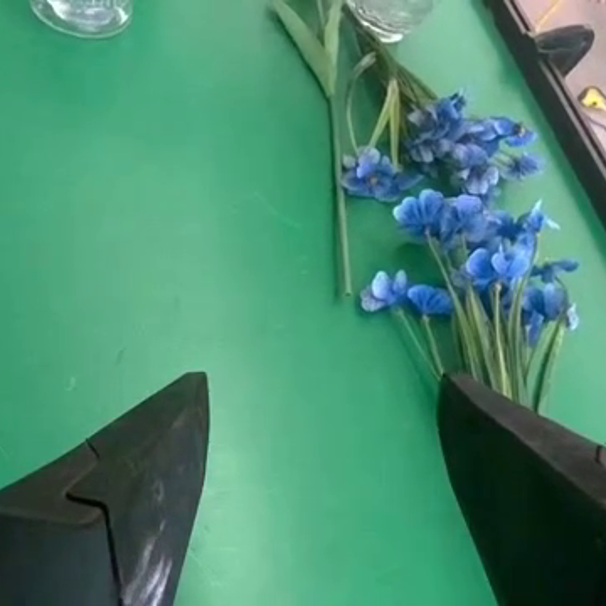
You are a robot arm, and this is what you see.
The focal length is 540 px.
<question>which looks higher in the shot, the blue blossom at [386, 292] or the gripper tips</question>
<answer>the blue blossom at [386, 292]</answer>
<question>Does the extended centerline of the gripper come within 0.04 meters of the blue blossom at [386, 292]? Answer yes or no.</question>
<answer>no</answer>
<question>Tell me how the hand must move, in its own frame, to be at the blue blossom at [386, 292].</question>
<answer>right by 0.053 meters, down by 0.046 meters, forward by 0.200 meters</answer>
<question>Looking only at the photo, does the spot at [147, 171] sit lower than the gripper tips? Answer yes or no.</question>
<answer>no</answer>
